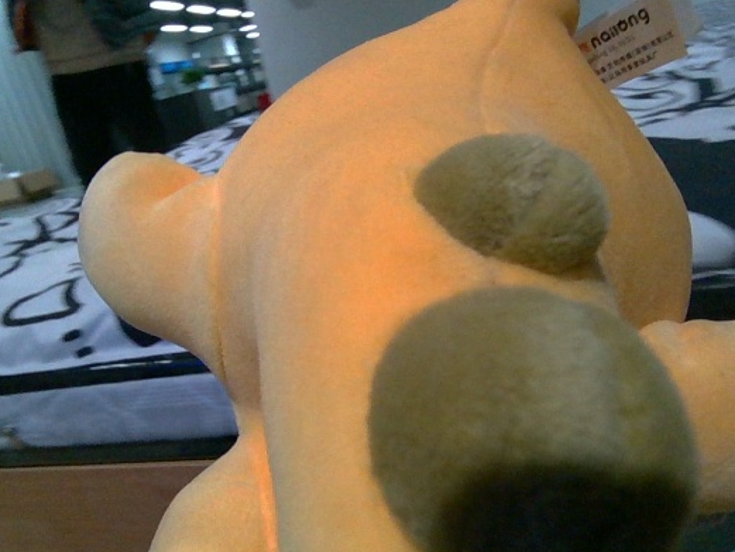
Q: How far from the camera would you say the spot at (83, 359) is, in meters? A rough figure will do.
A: Close to 0.40 meters.
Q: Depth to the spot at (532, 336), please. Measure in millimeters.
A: The depth is 53 millimeters.
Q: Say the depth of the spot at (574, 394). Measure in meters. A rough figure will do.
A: Its depth is about 0.05 meters.
